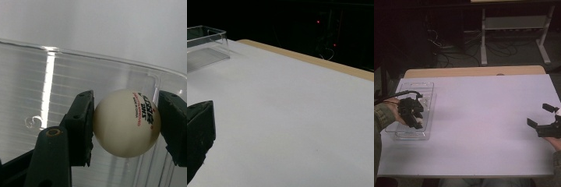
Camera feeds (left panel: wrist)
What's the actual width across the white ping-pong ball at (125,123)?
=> approximately 0.033 m
